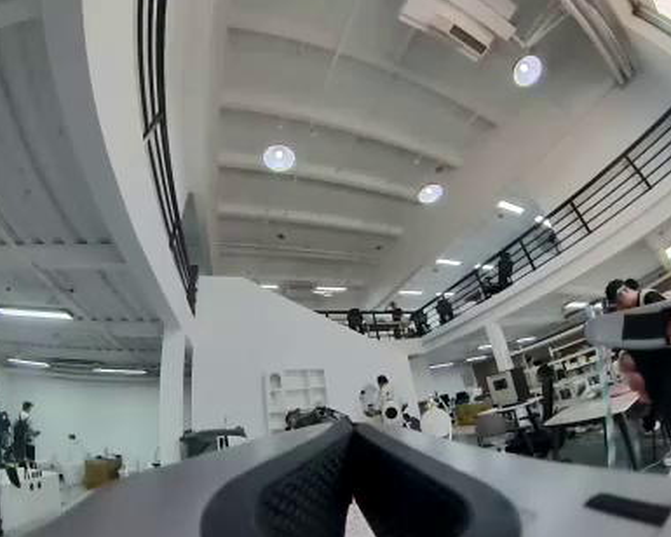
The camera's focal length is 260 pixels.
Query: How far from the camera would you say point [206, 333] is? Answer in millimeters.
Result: 4383mm.
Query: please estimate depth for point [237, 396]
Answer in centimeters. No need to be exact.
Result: 394cm.
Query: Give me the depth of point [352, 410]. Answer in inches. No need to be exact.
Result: 174in.
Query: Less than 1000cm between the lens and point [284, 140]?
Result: Yep.
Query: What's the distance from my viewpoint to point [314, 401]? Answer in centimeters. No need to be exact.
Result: 422cm.
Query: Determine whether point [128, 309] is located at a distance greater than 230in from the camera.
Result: Nope.
